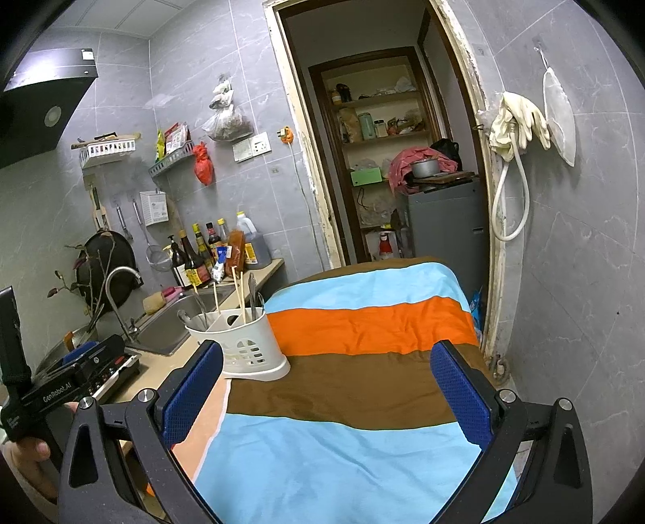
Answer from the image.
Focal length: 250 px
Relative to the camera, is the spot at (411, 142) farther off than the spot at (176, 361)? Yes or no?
yes

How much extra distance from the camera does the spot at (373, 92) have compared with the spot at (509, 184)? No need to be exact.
1048 mm

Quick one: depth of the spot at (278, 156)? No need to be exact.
908 mm

